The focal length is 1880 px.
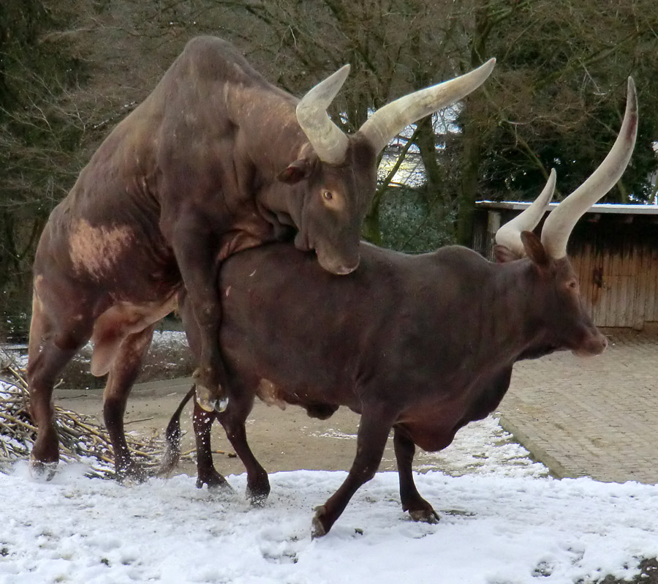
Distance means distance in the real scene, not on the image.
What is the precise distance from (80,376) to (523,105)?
919 centimetres

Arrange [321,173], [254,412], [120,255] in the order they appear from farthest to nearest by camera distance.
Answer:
[254,412] → [120,255] → [321,173]

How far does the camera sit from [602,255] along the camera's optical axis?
35.1m

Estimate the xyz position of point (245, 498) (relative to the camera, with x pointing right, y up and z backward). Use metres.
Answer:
(-0.48, -1.19, -10.84)

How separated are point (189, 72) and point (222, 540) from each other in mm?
2549

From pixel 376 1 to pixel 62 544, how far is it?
2320 centimetres

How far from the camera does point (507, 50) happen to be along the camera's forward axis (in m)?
34.8

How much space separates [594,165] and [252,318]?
28481mm

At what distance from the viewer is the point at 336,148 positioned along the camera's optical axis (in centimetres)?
864

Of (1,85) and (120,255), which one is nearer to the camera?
(120,255)

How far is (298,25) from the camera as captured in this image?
3194 cm

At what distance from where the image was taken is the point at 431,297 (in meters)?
9.27

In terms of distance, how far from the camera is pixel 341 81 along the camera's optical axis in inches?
338

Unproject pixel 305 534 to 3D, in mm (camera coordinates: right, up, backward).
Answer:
(-115, -1207, -9367)

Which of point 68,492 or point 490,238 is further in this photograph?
point 490,238

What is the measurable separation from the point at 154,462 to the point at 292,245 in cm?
734

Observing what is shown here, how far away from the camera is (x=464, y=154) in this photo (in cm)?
3678

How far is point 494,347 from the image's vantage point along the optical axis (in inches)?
364

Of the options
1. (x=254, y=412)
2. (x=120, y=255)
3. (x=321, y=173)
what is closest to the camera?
(x=321, y=173)

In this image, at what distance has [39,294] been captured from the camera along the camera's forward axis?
1173 centimetres

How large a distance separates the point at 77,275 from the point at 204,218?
174 cm

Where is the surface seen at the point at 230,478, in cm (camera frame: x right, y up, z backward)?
(-66, -126, -1270)

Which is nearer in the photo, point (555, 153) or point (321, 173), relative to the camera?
point (321, 173)
